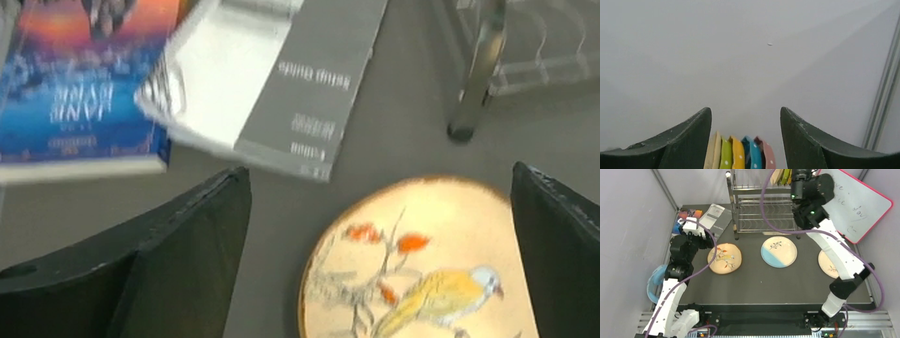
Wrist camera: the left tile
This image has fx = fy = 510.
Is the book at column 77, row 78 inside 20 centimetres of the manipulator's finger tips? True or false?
False

